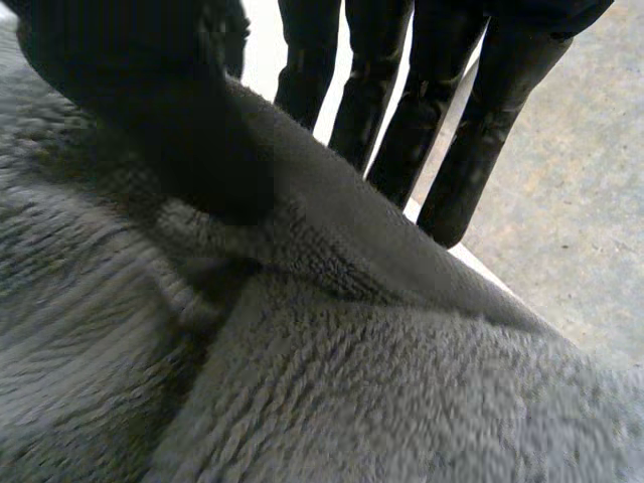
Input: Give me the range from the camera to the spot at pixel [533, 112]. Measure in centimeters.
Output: 65.3 cm
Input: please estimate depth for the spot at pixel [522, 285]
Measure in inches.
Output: 23.8 in
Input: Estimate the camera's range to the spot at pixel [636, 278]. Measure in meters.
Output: 0.501 m
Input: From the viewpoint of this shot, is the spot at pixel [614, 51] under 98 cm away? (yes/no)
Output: Yes
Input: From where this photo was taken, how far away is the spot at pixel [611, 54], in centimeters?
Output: 58.2 cm
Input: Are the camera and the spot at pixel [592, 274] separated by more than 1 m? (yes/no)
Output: No
